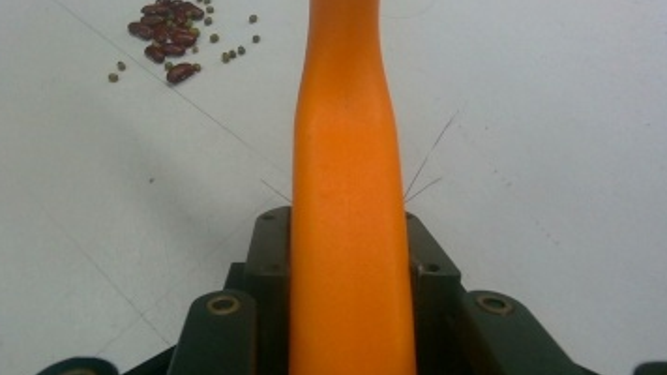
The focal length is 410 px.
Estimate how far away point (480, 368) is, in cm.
6.1
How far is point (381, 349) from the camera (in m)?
0.07
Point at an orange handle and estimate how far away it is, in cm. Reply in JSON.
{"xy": [351, 315], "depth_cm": 7.3}
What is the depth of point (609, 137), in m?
0.22
